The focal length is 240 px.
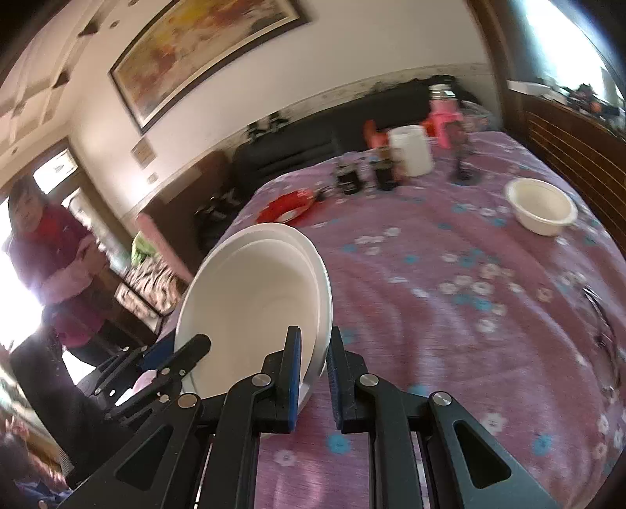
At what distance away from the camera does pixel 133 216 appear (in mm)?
2518

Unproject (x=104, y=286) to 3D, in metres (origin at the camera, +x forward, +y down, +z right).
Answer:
(0.781, 0.069, -0.907)

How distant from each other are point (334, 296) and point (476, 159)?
1.600 feet

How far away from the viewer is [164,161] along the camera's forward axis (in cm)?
196.4

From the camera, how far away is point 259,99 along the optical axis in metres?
1.486

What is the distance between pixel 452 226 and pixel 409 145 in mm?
229

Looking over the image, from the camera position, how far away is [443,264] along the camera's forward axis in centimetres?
29.5

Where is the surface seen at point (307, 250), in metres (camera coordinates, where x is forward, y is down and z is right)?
(0.132, -0.011, -0.001)

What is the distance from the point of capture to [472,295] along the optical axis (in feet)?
0.795

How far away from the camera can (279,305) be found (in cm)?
17.6

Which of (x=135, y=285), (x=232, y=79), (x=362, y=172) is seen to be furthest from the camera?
(x=135, y=285)

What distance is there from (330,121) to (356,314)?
150.0 centimetres

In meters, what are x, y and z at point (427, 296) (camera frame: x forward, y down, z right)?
(0.271, 0.033, 0.146)

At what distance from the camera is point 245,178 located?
171.1 cm

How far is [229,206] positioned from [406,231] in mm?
1437

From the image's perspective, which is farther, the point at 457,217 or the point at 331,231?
the point at 331,231

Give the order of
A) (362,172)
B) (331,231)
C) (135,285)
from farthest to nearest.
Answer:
1. (135,285)
2. (362,172)
3. (331,231)

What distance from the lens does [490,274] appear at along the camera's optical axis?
0.806 ft

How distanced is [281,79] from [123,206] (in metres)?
2.598

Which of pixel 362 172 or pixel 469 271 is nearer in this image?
pixel 469 271

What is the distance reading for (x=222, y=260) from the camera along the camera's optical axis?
194 mm

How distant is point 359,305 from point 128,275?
2987 millimetres

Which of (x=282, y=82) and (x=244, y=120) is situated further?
(x=244, y=120)
